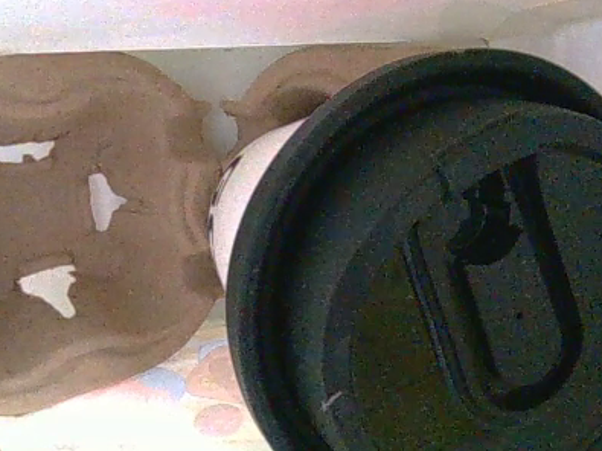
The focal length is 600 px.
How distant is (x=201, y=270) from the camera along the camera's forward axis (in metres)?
0.216

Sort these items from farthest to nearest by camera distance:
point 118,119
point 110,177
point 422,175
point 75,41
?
point 110,177, point 118,119, point 75,41, point 422,175

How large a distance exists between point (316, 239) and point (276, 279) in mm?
10

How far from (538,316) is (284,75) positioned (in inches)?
5.63

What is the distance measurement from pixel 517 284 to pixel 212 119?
6.02 inches

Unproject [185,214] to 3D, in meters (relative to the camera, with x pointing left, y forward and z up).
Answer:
(0.041, 0.216, 0.004)

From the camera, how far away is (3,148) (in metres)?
0.199

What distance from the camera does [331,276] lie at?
0.089 metres

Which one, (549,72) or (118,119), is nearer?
(549,72)

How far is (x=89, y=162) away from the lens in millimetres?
223

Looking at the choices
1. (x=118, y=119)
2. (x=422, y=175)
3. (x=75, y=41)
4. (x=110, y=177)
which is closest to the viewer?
(x=422, y=175)

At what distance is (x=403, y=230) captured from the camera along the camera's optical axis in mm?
88

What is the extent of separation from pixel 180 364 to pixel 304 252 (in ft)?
0.441

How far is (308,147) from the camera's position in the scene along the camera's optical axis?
0.315 feet

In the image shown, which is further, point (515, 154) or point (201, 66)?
point (201, 66)

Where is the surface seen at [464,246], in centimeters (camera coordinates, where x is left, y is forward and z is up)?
(-2.5, 9.3, -0.3)

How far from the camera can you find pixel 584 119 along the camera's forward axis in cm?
9.7

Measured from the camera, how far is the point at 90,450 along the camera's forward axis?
6.63 inches

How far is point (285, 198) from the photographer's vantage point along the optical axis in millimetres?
96

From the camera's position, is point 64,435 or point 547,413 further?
point 64,435

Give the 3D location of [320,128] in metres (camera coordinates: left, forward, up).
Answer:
(-0.003, 0.097, 0.015)

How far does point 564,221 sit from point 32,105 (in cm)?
14.5
